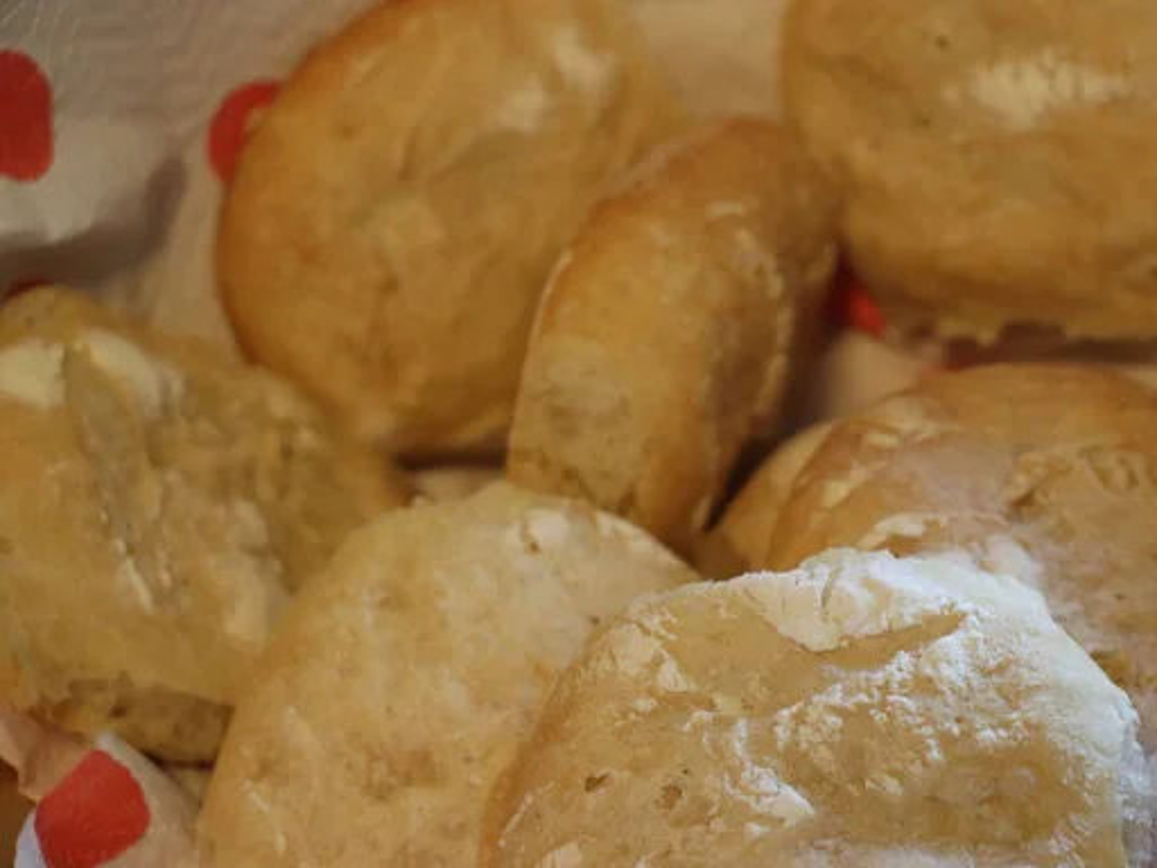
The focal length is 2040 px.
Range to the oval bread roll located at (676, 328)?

~37.4 centimetres

